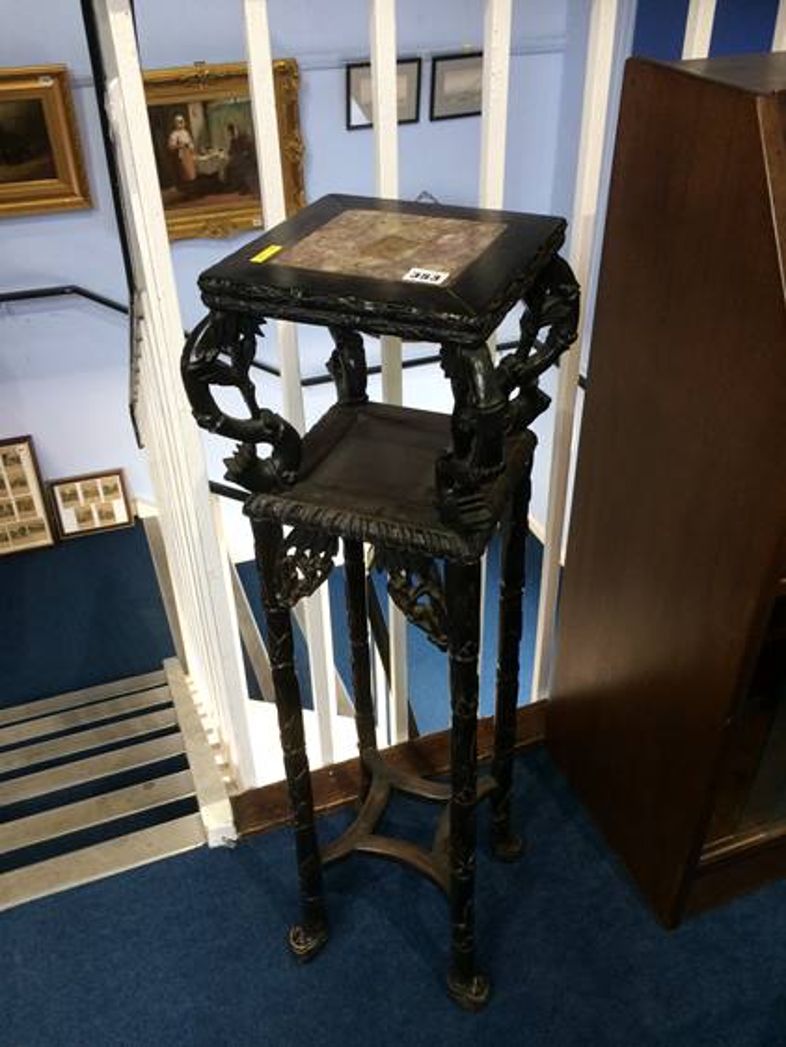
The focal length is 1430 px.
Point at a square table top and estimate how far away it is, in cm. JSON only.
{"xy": [390, 269], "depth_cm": 146.9}
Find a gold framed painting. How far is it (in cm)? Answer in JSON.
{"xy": [218, 146], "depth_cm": 396.3}
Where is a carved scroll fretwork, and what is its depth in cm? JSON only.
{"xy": [231, 369], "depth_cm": 155.3}
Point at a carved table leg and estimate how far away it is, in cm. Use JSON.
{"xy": [464, 777], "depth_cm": 170.8}
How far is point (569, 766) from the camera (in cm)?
219.6
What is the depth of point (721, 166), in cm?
152.6
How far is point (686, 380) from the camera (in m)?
1.66
